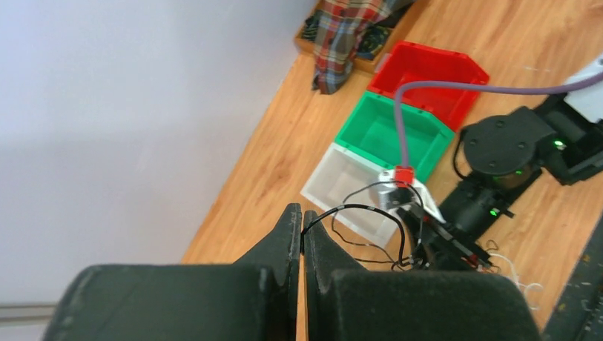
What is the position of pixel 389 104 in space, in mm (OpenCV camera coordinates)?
(164, -124, 599)

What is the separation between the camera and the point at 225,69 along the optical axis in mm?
727

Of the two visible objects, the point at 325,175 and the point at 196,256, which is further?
the point at 196,256

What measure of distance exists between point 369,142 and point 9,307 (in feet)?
2.450

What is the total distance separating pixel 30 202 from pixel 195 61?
1.292ft

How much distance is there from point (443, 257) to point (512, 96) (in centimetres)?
39.5

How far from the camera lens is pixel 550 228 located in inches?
18.74

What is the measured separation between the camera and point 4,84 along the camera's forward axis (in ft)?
1.550

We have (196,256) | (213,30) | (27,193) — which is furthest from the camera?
(196,256)

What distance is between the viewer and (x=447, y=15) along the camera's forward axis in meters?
0.682

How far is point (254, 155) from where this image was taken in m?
0.830

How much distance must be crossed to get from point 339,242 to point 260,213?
8.43 inches

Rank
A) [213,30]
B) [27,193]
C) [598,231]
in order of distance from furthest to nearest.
1. [213,30]
2. [27,193]
3. [598,231]

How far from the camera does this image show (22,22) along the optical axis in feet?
1.518

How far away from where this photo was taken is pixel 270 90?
848 millimetres

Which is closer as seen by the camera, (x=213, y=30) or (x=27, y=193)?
(x=27, y=193)

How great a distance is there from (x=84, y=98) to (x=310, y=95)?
47.5cm

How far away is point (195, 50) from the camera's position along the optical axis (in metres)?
0.660

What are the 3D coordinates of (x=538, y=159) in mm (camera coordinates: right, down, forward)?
(224, -10, 298)

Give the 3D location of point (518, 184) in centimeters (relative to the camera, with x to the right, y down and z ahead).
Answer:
(21.3, 1.3, 31.0)

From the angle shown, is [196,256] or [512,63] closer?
[512,63]

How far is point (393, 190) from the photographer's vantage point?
327mm

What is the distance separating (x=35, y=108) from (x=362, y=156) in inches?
21.50
